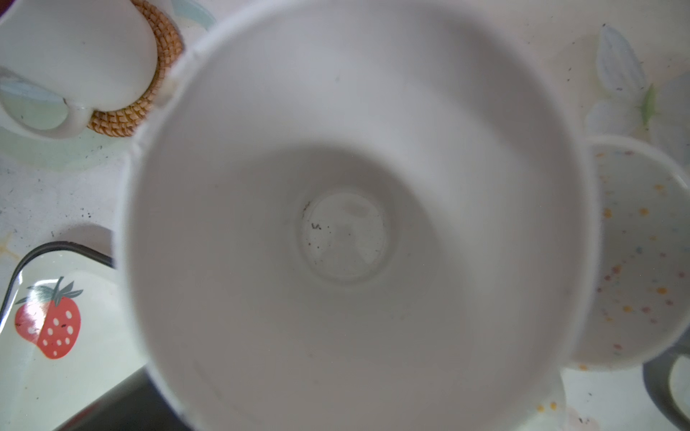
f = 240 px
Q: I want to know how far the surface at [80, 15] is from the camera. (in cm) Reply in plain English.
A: In this image, the depth of the surface at [80, 15] is roughly 13.7 cm.
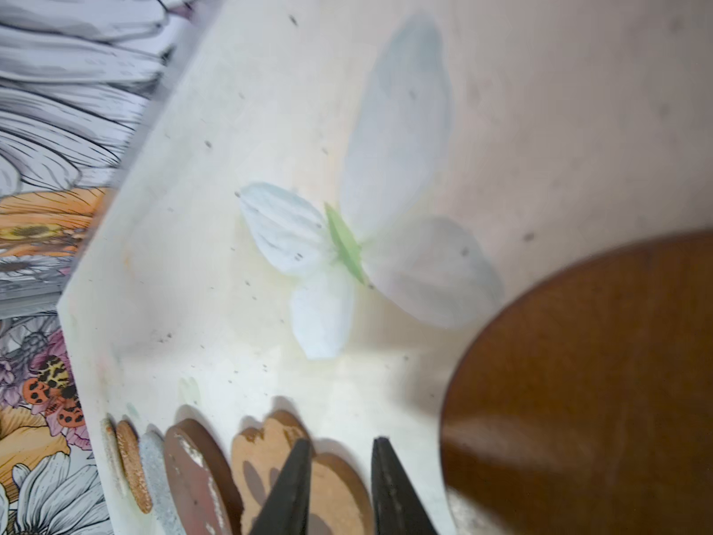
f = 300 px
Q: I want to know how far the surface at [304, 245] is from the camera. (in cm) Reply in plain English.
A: In this image, the depth of the surface at [304, 245] is roughly 12.5 cm.
